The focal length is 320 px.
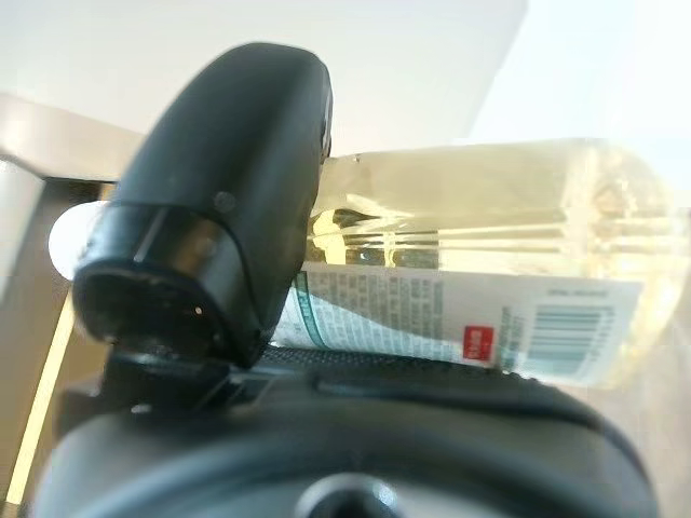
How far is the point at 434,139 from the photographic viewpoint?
414mm

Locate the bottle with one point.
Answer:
[485, 239]

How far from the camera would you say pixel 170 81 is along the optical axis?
15.00 inches
